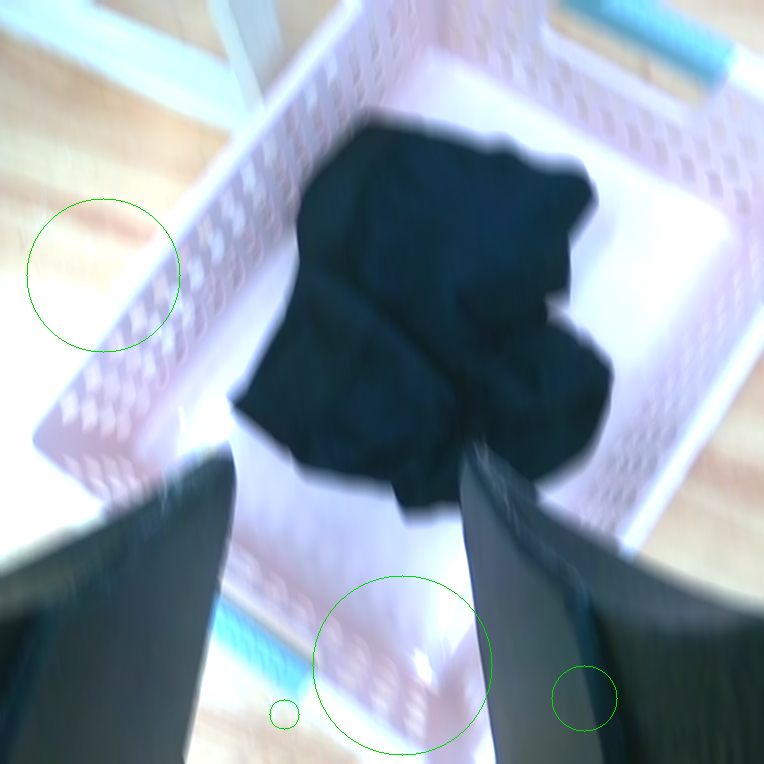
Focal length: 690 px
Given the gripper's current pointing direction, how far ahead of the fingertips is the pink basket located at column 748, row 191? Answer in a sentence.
The gripper's remaining advance to be level with the pink basket located at column 748, row 191 is 18.6 cm.
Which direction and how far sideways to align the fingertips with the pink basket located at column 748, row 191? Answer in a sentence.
The off-center distance of the pink basket located at column 748, row 191 from the gripper centerline is 17.7 cm to the right.
